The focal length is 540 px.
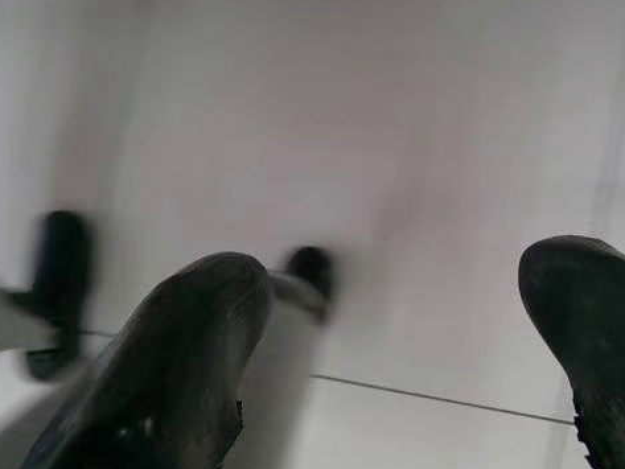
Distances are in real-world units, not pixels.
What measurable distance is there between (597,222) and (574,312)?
553mm

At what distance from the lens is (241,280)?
0.299 feet

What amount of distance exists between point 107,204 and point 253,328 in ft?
1.81

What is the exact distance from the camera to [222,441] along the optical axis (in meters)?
0.08

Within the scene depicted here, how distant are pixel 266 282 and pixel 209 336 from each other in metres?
0.03

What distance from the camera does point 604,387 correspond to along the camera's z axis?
0.238ft

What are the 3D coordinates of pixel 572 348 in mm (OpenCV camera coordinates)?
(41, 18, 82)

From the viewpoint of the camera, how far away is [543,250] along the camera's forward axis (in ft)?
0.30

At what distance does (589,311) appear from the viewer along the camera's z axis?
0.250 feet

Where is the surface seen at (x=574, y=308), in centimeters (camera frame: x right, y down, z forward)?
(4.1, 1.2, 8.1)

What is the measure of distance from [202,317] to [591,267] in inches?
2.27

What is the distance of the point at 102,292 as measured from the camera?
1.961 ft

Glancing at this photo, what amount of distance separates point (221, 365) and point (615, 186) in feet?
1.97

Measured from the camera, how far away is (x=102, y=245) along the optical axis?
1.970 feet

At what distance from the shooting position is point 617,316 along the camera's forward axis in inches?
2.75

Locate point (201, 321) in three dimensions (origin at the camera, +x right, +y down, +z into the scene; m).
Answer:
(-0.015, 0.012, 0.075)

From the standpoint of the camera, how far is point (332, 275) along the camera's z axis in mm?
582
